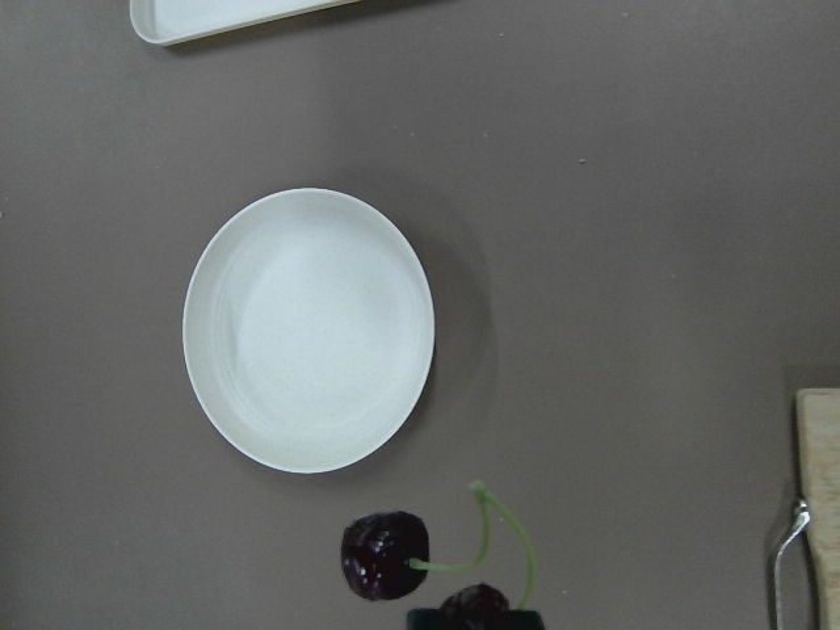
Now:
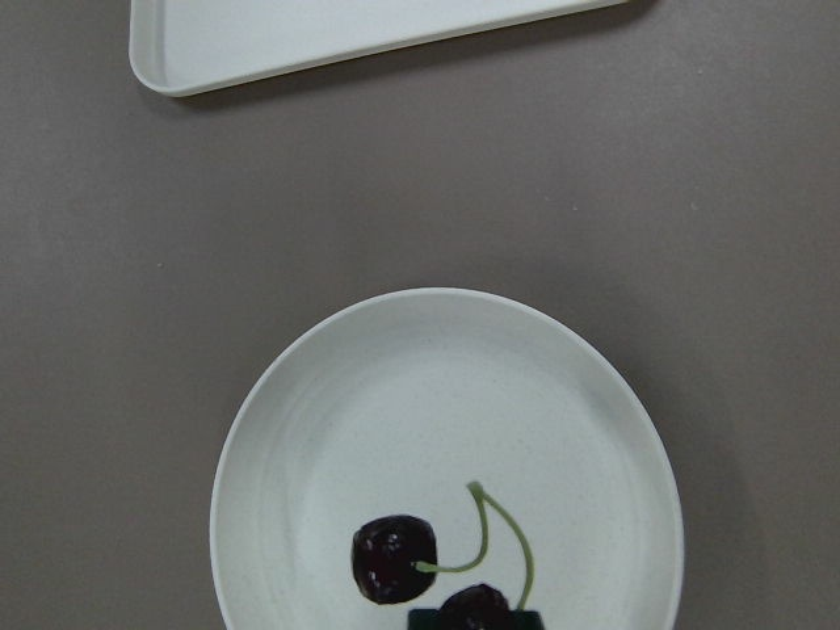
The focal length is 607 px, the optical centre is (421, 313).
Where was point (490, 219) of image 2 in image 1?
[360, 141]
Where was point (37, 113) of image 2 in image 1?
[74, 54]
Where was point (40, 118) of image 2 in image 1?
[76, 58]
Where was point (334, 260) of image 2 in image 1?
[263, 167]
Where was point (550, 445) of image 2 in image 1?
[381, 290]
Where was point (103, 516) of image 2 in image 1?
[129, 328]
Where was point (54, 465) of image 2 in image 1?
[99, 297]
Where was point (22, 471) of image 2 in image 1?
[81, 300]
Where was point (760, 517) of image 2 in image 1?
[497, 336]
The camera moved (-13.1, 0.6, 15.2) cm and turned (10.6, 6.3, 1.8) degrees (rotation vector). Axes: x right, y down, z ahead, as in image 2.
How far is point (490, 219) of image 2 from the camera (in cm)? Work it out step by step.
Match in image 1: (360, 141)
Lens distortion: small
With the camera's turn undone = (360, 141) rotated by (-10.6, -6.3, -1.8) degrees = (291, 259)
Parallax in x = 291 - 490 = -199 px
Pixels from centre = 291 - 421 = -130 px
Depth = (focal length · move right - pixels from centre · move ahead) / parallax = (607 · (-13.1) - (-130) · 15.2) / (-199) = (-7951.7 - (-1976)) / (-199) = -5975.7 / (-199) = 30.0 cm
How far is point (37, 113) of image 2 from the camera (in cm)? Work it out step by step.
Match in image 1: (74, 54)
Lens distortion: small
With the camera's turn undone = (74, 54) rotated by (-10.6, -6.3, -1.8) degrees = (-3, 177)
Parallax in y = 177 - 113 = 64 px
Pixels from centre = 177 - 313 = -136 px
Depth = (focal length · move down - pixels from centre · move ahead) / parallax = (607 · 0.6 - (-136) · 15.2) / 64 = (364.2 - (-2067.2)) / 64 = 2431.4 / 64 = 38.0 cm
